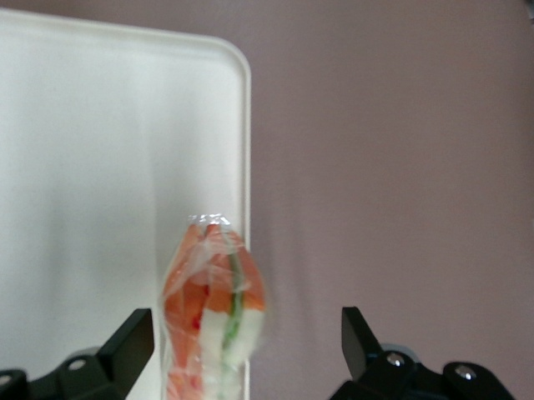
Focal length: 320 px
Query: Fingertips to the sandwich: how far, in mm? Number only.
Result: 24
